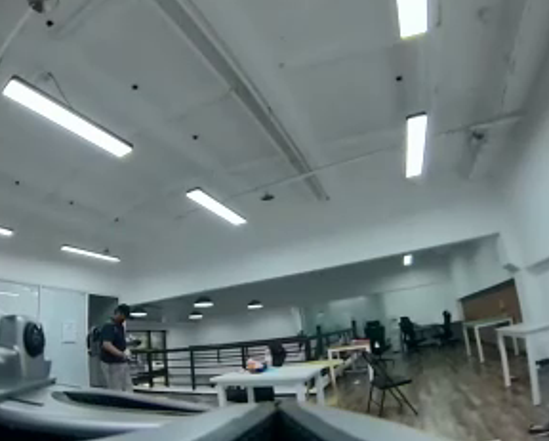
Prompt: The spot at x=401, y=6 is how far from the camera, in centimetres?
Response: 153 centimeters

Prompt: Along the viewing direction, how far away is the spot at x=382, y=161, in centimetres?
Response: 422 centimeters

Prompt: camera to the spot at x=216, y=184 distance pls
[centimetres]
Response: 463 centimeters

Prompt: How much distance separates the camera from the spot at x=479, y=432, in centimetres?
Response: 165 centimeters

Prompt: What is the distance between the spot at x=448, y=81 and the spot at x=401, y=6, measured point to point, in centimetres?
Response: 161 centimeters

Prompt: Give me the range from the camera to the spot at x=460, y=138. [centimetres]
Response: 354 centimeters

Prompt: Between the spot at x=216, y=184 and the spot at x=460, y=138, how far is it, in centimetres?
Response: 368 centimeters

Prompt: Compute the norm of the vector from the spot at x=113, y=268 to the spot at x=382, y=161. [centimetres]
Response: 579 centimeters

